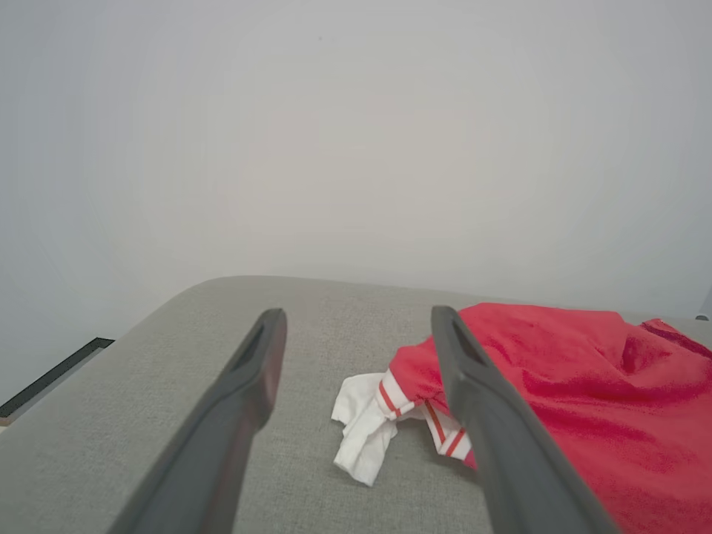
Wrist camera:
Work out how far the surface at x=30, y=225 is from the camera's viewpoint. (in cm) No need to be exact.
Answer: Roughly 70 centimetres from the viewpoint.
Tell me the distance from the viewpoint to the surface at x=473, y=43. (in cm) No need to be exact.
Answer: Somewhere near 51 centimetres.
Looking at this photo, what's the depth of the surface at x=681, y=447 in cm? No need to be exact.
Answer: 23 centimetres from the camera.
